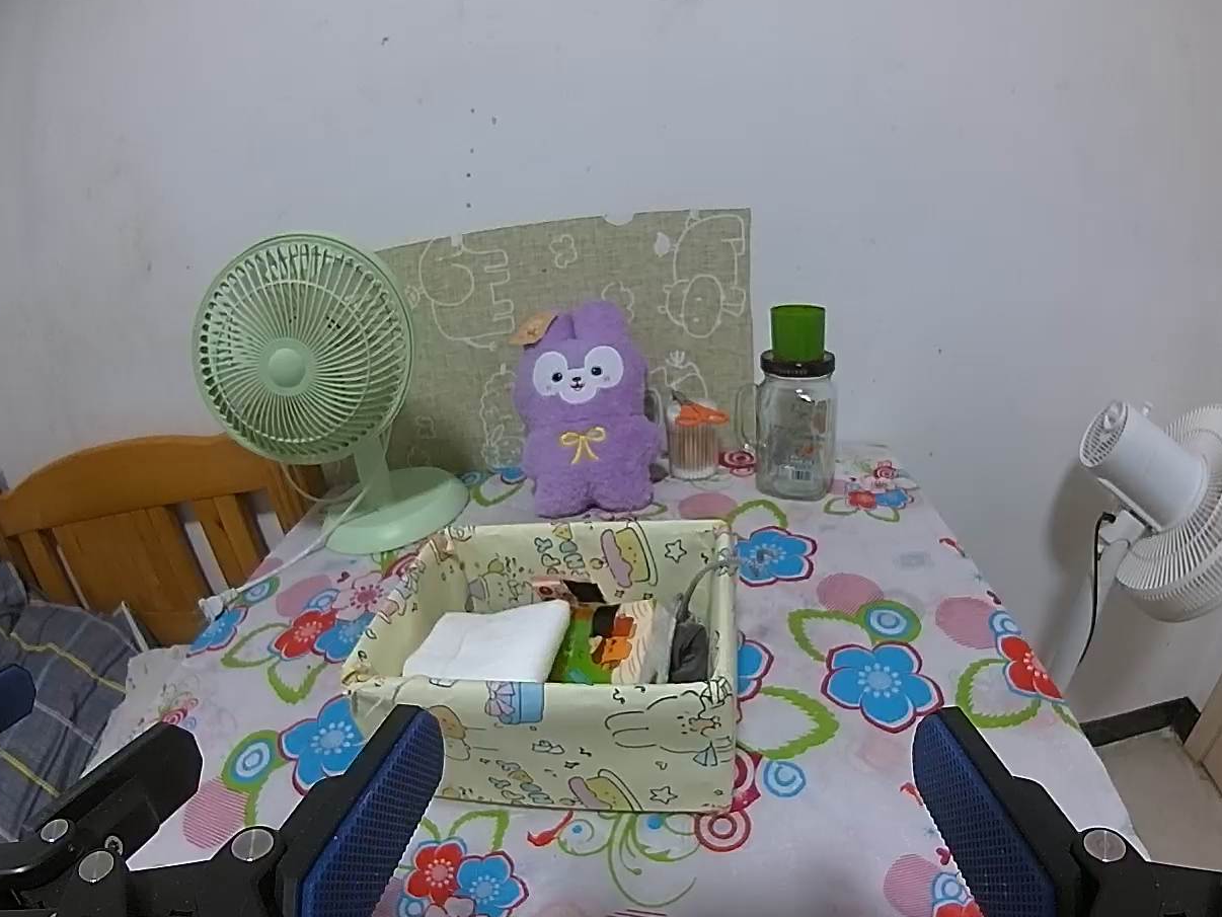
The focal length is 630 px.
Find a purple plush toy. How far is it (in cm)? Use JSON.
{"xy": [593, 444], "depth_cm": 58.6}
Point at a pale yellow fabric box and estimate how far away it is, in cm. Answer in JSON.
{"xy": [537, 745], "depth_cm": 28.0}
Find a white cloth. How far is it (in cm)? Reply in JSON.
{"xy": [509, 644], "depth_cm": 31.4}
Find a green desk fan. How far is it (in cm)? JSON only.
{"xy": [301, 338], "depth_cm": 42.7}
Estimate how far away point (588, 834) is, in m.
0.304
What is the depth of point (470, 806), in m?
0.317
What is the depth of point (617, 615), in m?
0.340
